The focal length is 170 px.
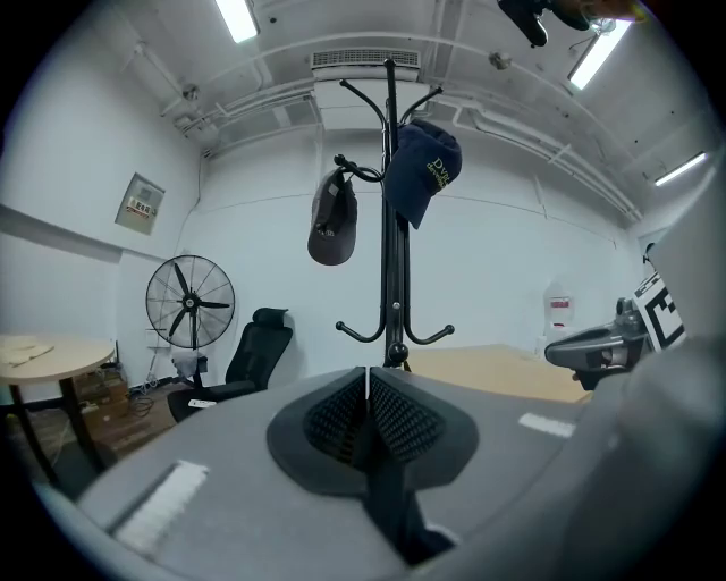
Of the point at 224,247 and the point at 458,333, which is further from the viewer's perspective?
the point at 224,247

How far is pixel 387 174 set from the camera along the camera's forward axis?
0.896ft

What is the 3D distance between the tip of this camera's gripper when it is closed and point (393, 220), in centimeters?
26.6

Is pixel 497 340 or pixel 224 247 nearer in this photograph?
pixel 497 340

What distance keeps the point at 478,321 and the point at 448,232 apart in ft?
2.698

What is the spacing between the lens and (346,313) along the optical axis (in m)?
1.330

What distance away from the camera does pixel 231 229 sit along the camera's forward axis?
1.455 meters

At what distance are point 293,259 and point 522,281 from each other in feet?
7.022

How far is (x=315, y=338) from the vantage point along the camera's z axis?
131.3 cm

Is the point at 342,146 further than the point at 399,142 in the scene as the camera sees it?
Yes

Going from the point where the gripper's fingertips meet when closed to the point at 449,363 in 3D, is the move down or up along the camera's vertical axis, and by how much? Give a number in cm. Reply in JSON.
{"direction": "down", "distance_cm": 41.1}

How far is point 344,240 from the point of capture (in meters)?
0.459

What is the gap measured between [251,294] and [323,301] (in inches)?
27.32

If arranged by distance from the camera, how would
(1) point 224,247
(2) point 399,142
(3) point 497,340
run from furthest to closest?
(1) point 224,247 → (3) point 497,340 → (2) point 399,142

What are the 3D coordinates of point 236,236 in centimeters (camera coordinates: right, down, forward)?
(-129.1, -50.3, 144.3)

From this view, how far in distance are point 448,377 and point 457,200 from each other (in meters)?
1.521

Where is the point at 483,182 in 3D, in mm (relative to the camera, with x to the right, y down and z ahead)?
(1245, -1105, 1429)

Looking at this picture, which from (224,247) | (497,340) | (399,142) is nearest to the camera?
(399,142)

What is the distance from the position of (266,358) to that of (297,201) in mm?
1362

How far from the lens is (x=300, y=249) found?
140.3 cm

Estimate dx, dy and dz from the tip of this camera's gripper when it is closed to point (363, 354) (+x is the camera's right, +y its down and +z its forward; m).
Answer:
(-0.024, 0.480, 1.180)

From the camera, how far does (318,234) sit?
16.89 inches

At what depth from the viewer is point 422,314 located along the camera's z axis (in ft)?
4.334

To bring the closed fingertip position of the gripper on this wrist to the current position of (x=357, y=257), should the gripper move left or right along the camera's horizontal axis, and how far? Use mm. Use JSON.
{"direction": "left", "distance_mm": 71}

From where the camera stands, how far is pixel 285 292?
1364 millimetres

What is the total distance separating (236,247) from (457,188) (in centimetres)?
224.8

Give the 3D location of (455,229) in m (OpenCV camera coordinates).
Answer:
(0.804, -0.512, 1.393)
